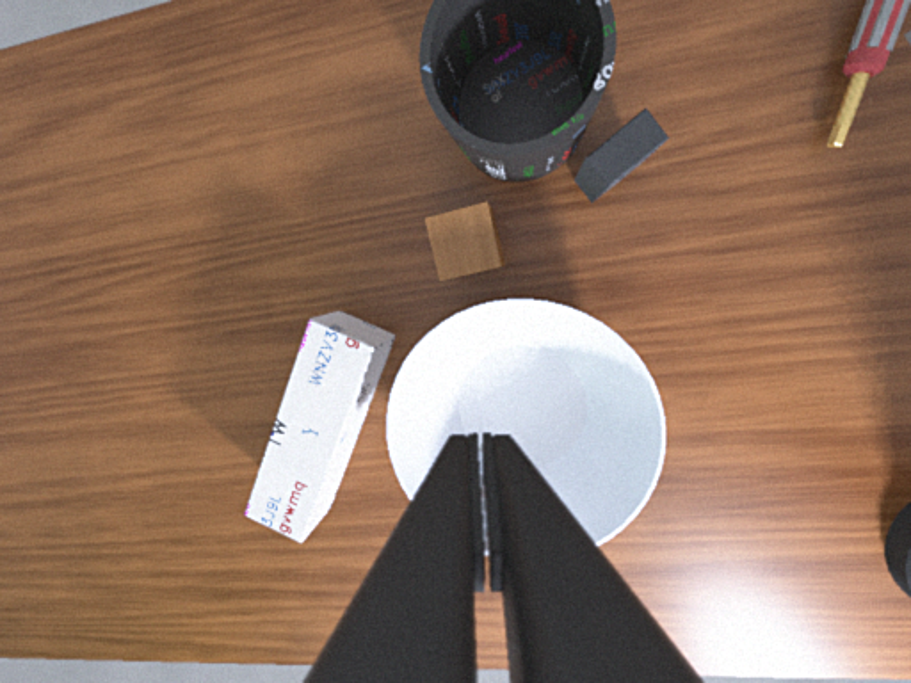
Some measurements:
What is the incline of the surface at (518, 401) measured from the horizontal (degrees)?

0°

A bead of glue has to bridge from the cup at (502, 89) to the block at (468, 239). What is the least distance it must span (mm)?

17 mm

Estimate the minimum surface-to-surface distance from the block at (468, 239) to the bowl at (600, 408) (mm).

21 mm

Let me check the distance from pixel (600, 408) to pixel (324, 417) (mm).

172 mm

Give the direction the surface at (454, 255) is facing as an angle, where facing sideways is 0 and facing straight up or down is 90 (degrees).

90°

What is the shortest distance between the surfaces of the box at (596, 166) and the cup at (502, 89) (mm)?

11 mm

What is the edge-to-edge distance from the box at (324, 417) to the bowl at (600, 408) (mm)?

22 mm

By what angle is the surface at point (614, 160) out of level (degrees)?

0°

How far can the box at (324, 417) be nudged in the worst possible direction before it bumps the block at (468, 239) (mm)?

54 mm

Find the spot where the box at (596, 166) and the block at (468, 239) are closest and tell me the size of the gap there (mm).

51 mm

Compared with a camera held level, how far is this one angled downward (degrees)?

76°

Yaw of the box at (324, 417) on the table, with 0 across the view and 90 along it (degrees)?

68°

